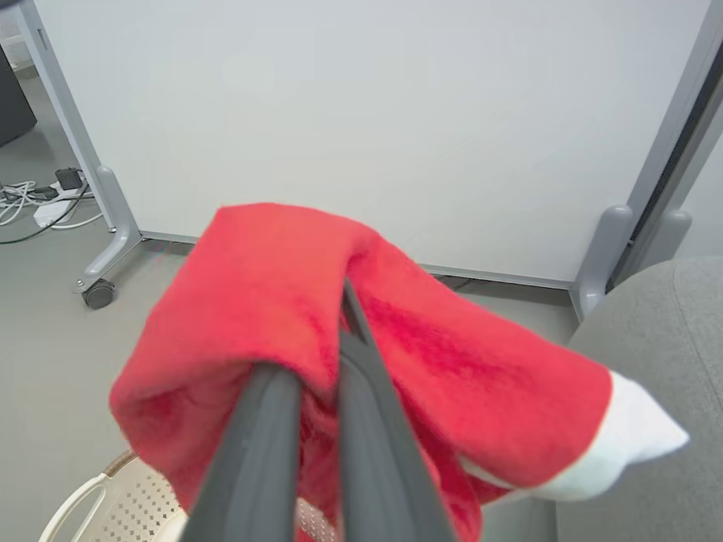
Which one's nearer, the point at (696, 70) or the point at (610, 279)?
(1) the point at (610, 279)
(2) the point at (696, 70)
2

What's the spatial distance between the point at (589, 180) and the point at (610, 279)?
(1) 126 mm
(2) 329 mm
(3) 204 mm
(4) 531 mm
3

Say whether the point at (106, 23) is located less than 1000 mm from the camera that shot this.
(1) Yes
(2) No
1

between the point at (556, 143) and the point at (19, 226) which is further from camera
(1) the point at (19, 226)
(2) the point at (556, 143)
1

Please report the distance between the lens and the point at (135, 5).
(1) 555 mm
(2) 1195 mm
1

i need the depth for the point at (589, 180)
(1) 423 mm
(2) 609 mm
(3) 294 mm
2

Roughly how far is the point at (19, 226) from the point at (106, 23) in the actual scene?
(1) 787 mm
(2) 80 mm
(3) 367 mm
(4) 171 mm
1

